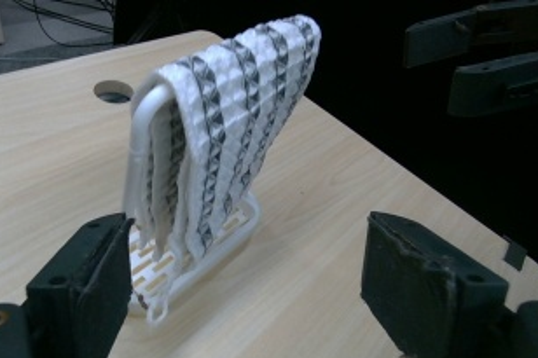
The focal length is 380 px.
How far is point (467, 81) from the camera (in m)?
0.17
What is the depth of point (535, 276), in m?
0.43
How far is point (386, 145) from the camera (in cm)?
99.0
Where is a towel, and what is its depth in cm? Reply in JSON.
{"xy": [238, 82], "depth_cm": 18.9}
